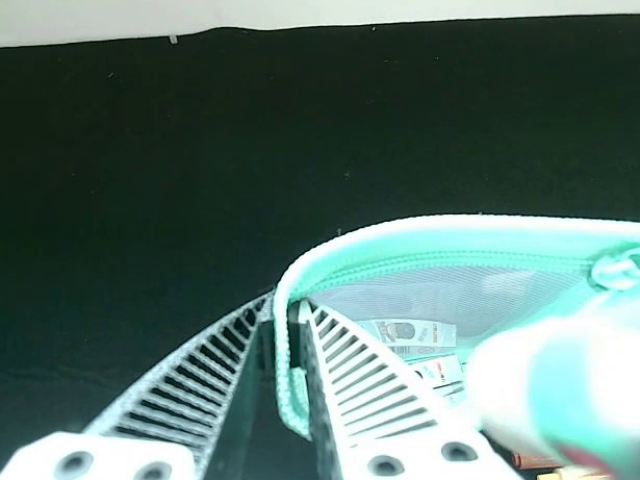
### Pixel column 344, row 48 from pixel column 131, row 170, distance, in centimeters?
Around 16.2 centimeters.

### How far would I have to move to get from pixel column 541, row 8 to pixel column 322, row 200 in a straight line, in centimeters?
Around 20.1 centimeters.

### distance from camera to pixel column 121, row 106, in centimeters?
Around 30.9 centimeters.

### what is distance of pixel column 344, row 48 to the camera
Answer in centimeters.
Around 31.9 centimeters.

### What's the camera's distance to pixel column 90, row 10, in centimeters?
Around 31.7 centimeters.

